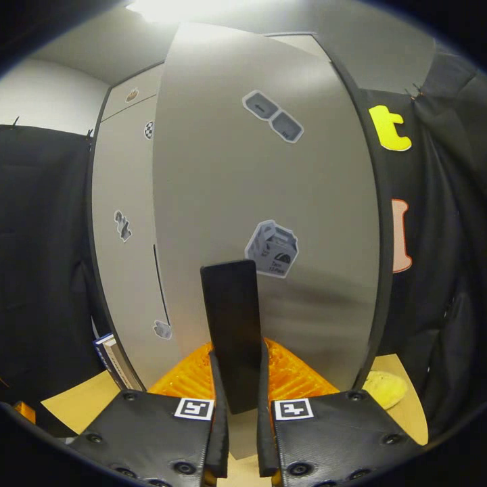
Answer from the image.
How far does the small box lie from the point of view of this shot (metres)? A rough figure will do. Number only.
0.15

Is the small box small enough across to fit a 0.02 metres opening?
No.

